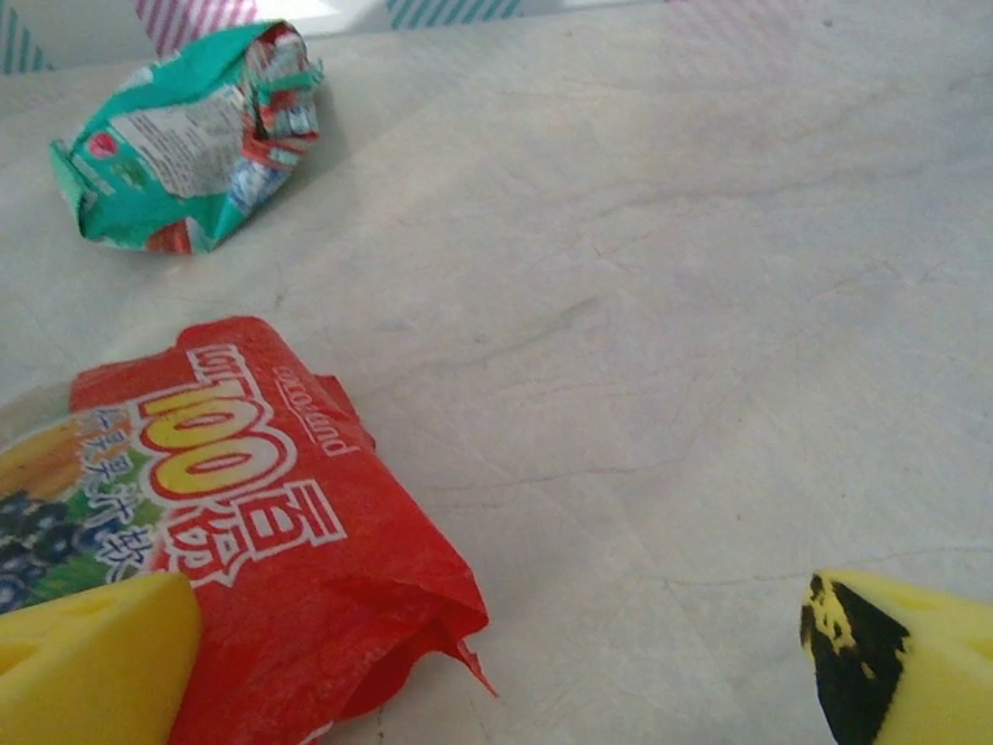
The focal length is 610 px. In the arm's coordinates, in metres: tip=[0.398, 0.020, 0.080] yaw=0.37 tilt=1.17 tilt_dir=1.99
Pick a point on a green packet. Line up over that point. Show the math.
Green packet: at (208, 128)
Where the gripper would land: (530, 704)
Error right in the picture ~ -0.131 m
Error up in the picture ~ 0.228 m
Picture right, in the arm's axes = (cos(yaw), sin(yaw)) = (cos(0.37), sin(0.37)) = (0.932, 0.362)
Picture up, in the arm's axes = (-sin(yaw), cos(yaw)) = (-0.362, 0.932)
Move = error right * picture right + error up * picture up = -0.131 * (0.932, 0.362) + 0.228 * (-0.362, 0.932) = (-0.205, 0.165) m
Goal = tip + move = (0.398, 0.020) + (-0.205, 0.165) = (0.193, 0.185) m
Distance to move = sqrt((-0.205)**2 + 0.165**2) = 0.263 m
Lined up to begin with (within 0.02 m)? 0.263 >= 0.02, so no
